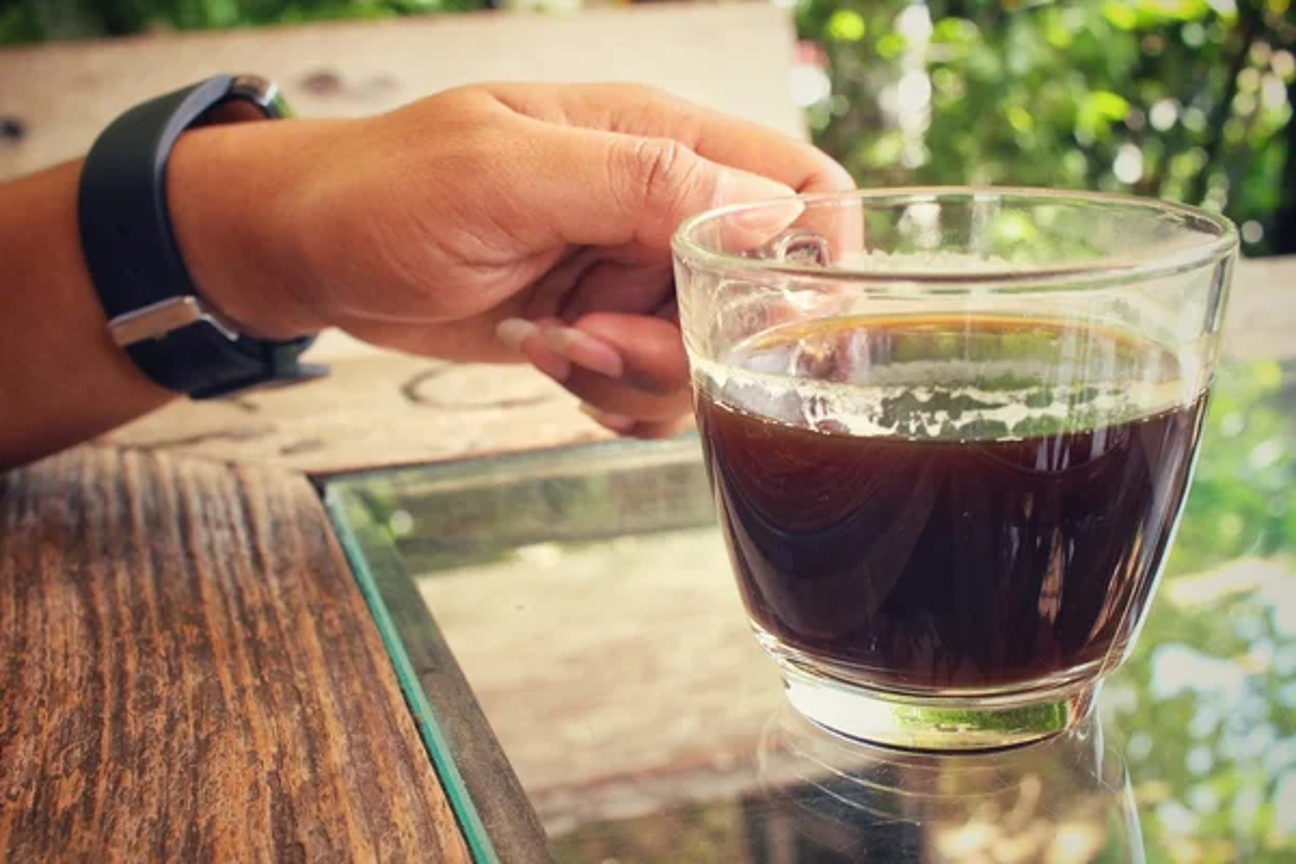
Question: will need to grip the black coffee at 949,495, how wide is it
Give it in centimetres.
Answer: approximately 6.7 centimetres

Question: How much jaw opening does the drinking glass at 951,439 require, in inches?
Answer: approximately 3.2 inches

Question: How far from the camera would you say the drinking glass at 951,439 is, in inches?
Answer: approximately 11.7 inches

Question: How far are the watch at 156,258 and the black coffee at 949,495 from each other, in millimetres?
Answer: approximately 196 millimetres

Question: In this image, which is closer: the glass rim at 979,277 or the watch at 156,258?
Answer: the glass rim

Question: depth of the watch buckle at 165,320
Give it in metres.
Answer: approximately 0.428 metres

